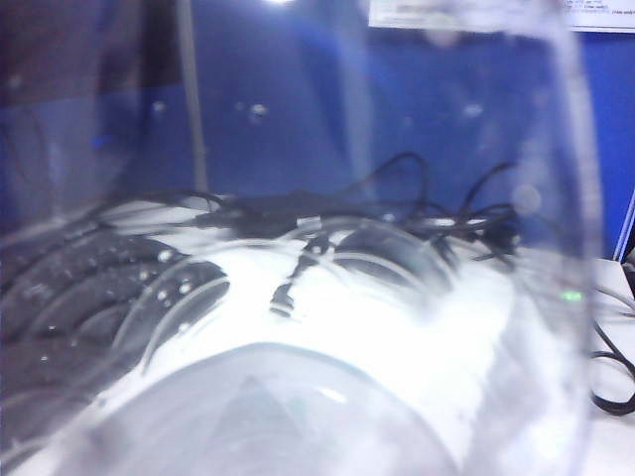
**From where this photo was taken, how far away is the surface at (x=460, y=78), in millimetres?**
524 mm.

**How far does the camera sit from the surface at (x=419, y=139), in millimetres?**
566 mm.

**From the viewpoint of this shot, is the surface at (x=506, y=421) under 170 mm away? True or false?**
False.

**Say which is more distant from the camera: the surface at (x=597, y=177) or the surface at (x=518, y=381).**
The surface at (x=597, y=177).

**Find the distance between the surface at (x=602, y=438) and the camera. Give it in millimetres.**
284 mm.

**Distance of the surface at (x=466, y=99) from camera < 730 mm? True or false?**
True.

